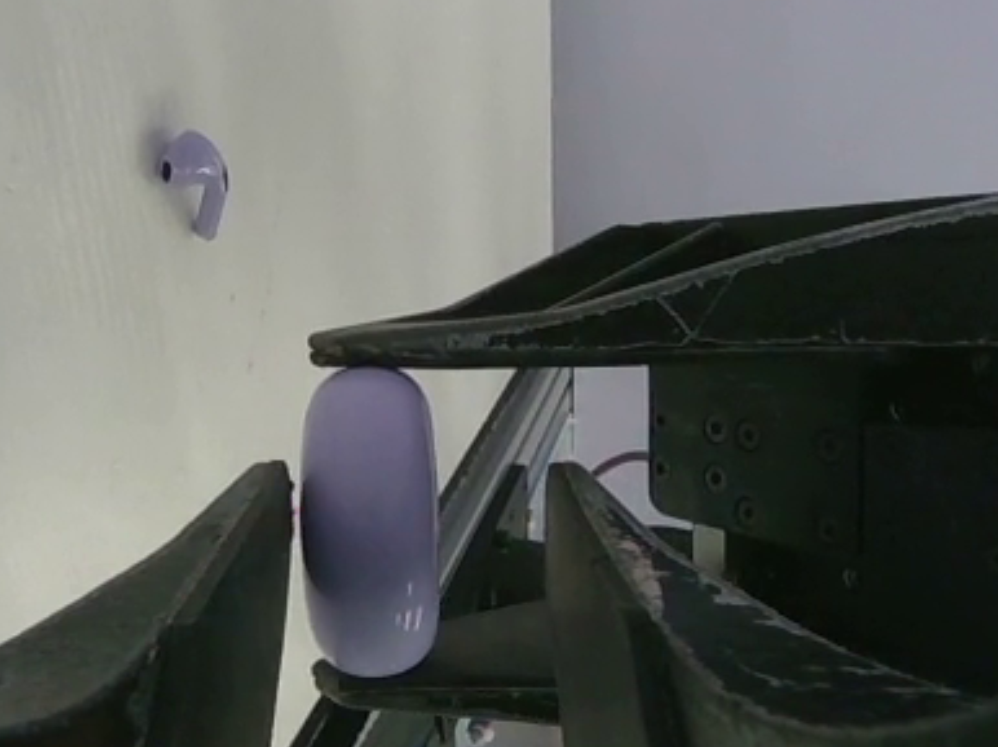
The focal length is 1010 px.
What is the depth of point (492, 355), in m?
0.16
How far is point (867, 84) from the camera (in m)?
0.72
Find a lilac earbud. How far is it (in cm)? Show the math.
Pixel: (195, 161)
Endpoints: (173, 137), (221, 214)
Size in the image = sqrt((221 - 173)^2 + (214 - 137)^2) = 91 px
Real size: about 2.5 cm
Distance from the camera = focal length * real size / size in the image = 1010 * 2.5 / 91 = 27.7 cm
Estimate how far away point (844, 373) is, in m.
0.17
